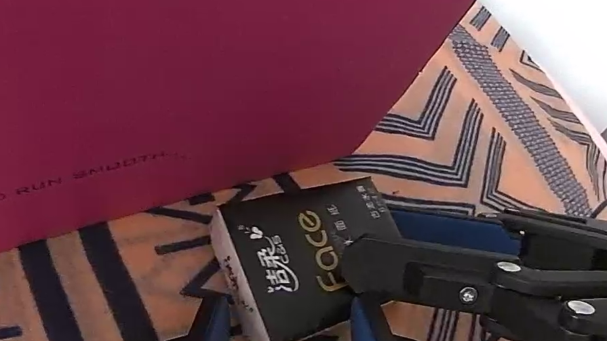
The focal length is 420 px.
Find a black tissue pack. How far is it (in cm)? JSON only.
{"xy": [289, 263], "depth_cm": 12.5}
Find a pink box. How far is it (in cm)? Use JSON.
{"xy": [51, 74], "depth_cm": 6.8}
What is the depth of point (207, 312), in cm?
10.6
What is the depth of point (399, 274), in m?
0.114
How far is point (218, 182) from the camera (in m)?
0.145
